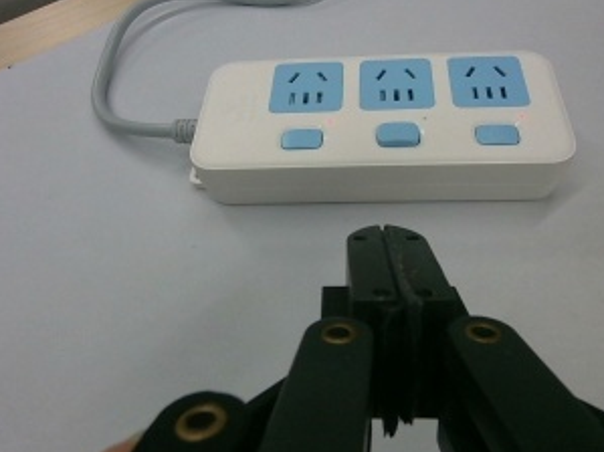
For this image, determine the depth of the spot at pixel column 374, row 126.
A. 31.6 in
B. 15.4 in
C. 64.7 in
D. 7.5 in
D
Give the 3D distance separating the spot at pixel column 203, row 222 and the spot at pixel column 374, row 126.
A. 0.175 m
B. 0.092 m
B
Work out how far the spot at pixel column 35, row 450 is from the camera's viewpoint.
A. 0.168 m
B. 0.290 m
A
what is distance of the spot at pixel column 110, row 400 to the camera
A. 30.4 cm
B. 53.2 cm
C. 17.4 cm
C
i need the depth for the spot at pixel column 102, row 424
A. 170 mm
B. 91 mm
A
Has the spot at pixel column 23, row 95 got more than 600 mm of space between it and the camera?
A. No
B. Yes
A
